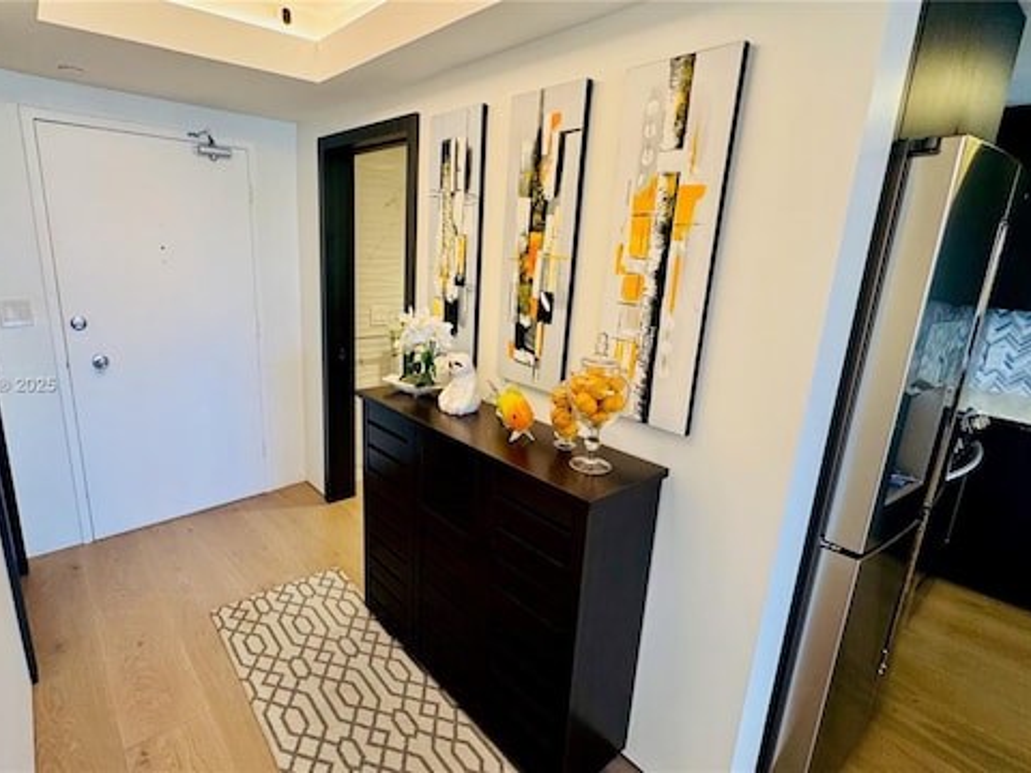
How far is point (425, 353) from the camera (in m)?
2.137
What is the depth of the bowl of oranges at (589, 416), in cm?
149.5
